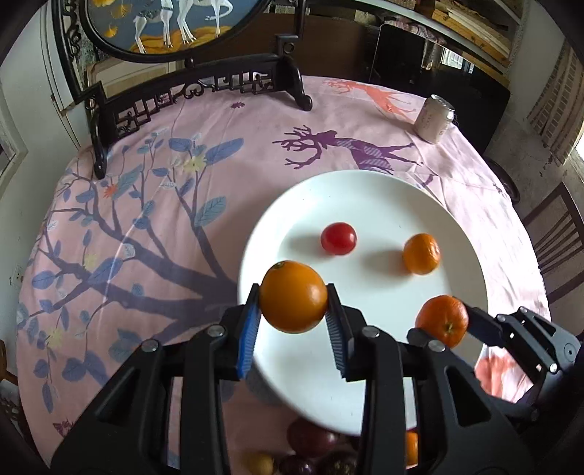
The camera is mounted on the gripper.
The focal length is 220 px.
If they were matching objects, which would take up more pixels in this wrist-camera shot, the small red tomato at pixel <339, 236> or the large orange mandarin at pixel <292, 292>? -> the large orange mandarin
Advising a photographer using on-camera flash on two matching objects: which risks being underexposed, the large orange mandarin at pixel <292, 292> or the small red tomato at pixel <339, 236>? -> the small red tomato
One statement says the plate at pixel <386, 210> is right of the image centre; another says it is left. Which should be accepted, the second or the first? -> the first
